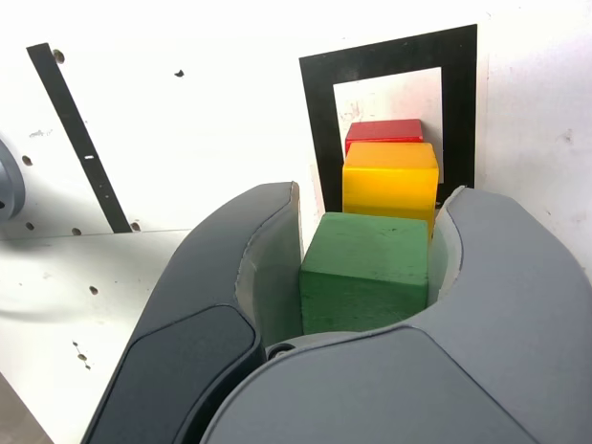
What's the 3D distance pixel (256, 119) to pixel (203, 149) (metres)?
Roughly 0.048 metres
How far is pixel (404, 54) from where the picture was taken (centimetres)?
Roughly 20.8 centimetres
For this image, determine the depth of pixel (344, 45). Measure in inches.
Roughly 8.4 inches
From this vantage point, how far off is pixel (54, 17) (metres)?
Roughly 0.243 metres
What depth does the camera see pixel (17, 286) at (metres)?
Roughly 0.391 metres
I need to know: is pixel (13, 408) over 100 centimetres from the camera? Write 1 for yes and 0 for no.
1
